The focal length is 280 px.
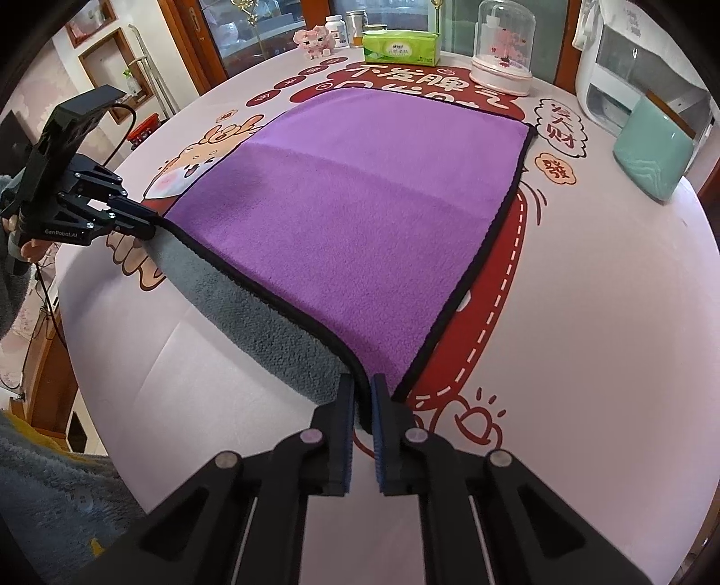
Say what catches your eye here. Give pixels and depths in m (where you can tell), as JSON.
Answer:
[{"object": "green tissue pack", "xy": [400, 47]}, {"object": "mint pouch", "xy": [652, 152]}, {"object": "white appliance", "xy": [638, 67]}, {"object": "pink toy", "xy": [314, 40]}, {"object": "cartoon-printed cloth", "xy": [585, 360], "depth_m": 0.134}, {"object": "glass-domed ornament", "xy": [503, 59]}]

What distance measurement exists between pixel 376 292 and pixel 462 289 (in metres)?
0.053

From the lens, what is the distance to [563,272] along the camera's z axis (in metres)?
0.160

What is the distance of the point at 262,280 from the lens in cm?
17.7

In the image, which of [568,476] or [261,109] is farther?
[261,109]

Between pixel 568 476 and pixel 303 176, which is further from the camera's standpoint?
pixel 303 176

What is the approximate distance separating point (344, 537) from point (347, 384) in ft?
0.306

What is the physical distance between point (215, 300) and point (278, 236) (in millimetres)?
65

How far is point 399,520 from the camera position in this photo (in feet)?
0.377

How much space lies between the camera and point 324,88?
12.51 inches

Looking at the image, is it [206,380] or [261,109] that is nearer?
[206,380]

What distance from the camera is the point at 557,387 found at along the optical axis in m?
0.131

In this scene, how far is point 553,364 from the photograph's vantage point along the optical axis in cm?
13.7

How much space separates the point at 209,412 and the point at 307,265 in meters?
0.117

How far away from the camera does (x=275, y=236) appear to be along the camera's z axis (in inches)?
7.55

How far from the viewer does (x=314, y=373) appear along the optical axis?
0.141 metres

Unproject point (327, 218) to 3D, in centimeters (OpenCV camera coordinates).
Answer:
(-2.5, -6.7, 19.3)

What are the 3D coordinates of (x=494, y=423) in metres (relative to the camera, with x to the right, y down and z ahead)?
(0.074, 0.063, 0.130)
